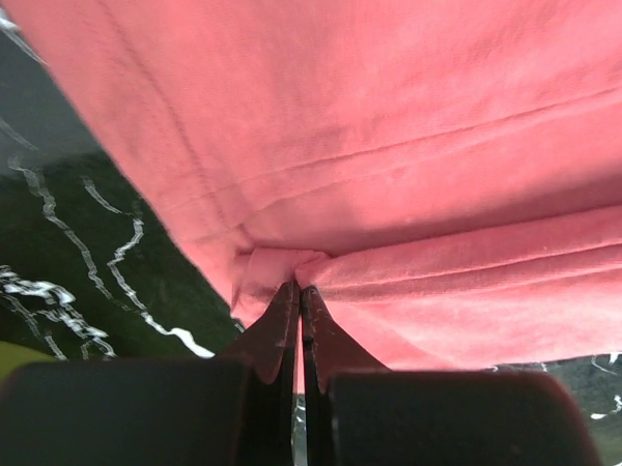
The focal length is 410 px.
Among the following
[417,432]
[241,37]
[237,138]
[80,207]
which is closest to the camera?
[417,432]

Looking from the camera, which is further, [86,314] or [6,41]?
[86,314]

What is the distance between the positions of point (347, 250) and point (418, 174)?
40 mm

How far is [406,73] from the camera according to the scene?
11.2 centimetres

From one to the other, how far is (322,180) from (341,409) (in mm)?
109

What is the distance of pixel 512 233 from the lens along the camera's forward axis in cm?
14.1

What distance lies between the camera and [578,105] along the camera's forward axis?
4.49 inches

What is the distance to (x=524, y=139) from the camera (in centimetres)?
12.2

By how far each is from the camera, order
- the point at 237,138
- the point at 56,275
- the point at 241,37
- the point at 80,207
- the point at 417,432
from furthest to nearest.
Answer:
the point at 56,275, the point at 80,207, the point at 237,138, the point at 241,37, the point at 417,432

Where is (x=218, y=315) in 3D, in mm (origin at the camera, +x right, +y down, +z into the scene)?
(-44, 39, 189)

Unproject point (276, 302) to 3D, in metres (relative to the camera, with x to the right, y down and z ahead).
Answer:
(-0.010, 0.020, 0.115)

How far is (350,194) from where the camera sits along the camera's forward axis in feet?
0.46

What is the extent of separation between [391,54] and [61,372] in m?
0.10

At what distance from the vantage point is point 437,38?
10.6 centimetres

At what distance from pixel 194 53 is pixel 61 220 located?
92 millimetres

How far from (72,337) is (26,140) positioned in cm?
12.2

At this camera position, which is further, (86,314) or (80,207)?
(86,314)

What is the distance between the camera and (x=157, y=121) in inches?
4.98

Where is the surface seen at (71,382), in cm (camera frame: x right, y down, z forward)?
(-2.0, 1.3, 3.3)

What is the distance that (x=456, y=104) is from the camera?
117mm

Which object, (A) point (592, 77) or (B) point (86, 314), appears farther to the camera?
(B) point (86, 314)

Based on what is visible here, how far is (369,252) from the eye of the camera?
0.497 ft

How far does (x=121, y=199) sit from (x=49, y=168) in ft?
0.09
